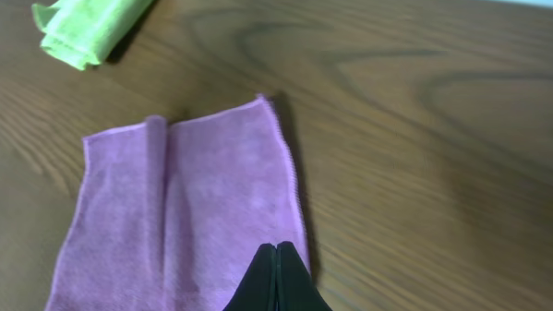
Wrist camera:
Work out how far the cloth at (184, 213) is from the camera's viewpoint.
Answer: Close to 282 mm.
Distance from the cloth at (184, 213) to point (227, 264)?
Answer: Close to 67 mm.
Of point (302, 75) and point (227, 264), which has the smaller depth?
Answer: Point (227, 264) is in front.
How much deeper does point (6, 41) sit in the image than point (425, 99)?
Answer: Roughly 235 mm.
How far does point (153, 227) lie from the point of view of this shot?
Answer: It's roughly 286 mm from the lens.
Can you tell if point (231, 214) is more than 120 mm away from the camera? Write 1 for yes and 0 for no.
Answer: 1
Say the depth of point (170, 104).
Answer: Depth: 336 mm.
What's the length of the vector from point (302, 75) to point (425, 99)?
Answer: approx 114 mm
